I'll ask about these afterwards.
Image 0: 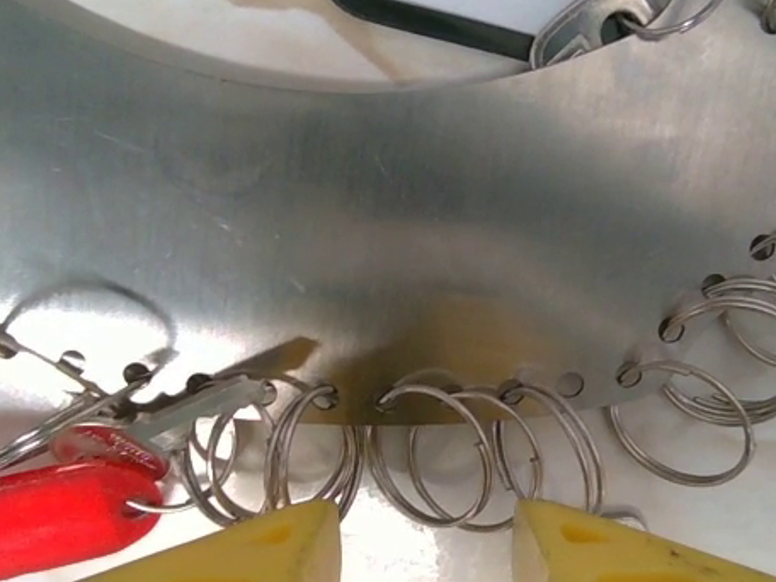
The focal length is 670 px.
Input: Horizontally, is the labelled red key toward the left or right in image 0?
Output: left
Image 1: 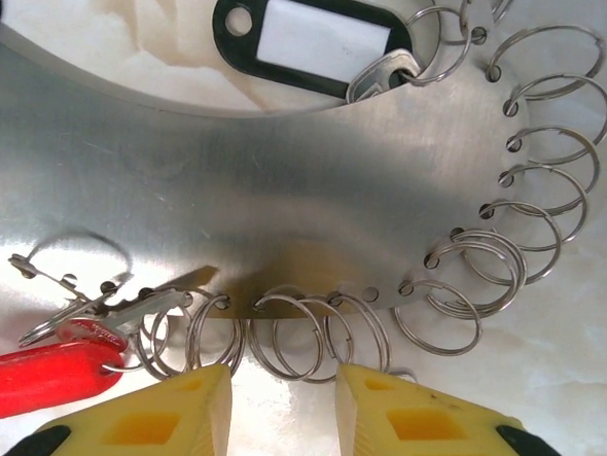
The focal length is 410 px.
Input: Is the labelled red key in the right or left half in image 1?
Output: left
